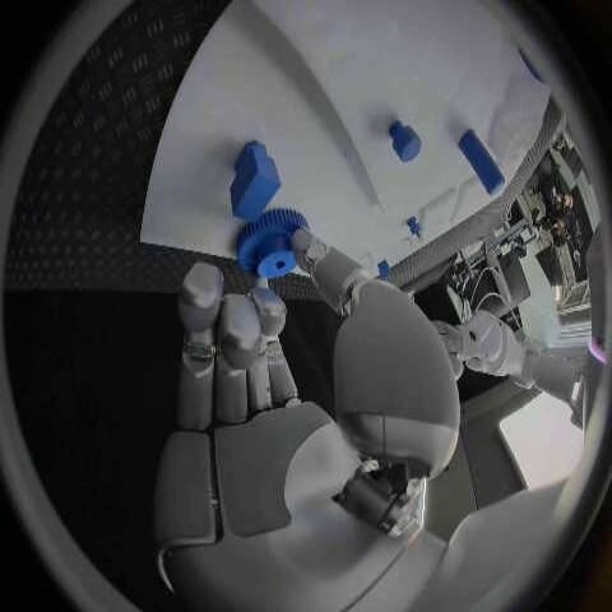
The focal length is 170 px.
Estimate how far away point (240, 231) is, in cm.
11.6
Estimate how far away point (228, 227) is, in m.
0.11
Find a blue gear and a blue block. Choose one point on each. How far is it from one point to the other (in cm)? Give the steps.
Blue gear: pixel (264, 249), depth: about 11.6 cm
Blue block: pixel (255, 181), depth: about 5.9 cm
Offset in the image plane: about 1.1 cm
Depth offset = 11.6 - 5.9 = 5.7 cm
Distance = sqrt(offset in the image plane^2 + depth offset^2) = sqrt(1.1^2 + 5.7^2) = 5.8 cm
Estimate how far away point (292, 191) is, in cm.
10.2
